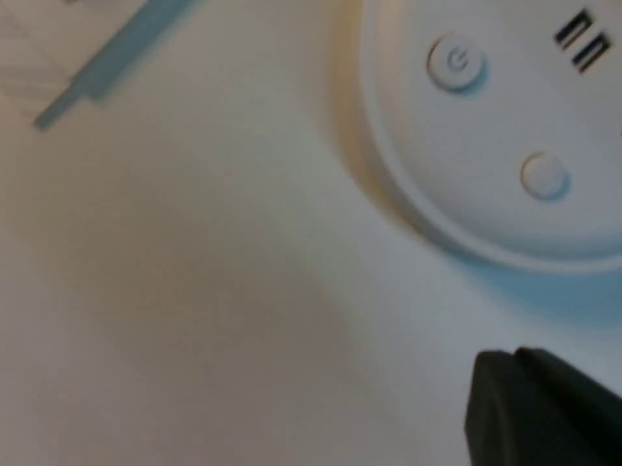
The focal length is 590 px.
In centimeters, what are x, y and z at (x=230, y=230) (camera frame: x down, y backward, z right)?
(-0.1, -20.5, -2.8)

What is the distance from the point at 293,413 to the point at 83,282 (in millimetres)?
86

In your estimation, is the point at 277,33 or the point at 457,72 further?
the point at 277,33

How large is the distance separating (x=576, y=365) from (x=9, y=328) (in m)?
0.200

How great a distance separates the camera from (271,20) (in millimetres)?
206

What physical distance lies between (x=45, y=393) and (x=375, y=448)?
0.384 ft

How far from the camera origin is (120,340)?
0.204 meters

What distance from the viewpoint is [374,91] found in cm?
18.3

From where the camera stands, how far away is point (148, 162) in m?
0.205

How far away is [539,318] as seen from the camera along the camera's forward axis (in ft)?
0.689

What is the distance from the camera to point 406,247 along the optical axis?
0.683 ft

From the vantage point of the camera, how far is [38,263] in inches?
8.04

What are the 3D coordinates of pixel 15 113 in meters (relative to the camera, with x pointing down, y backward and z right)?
(-0.041, -0.204, -0.103)

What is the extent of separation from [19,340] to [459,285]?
15.6cm

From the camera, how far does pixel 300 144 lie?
0.207 meters

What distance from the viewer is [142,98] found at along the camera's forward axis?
205 millimetres

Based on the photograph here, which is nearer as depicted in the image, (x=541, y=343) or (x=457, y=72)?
(x=457, y=72)

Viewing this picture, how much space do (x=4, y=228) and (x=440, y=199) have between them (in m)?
0.149

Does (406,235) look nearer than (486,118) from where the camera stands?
No

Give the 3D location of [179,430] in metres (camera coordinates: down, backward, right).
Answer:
(0.069, -0.203, -0.046)

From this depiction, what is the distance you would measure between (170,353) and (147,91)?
9.2cm
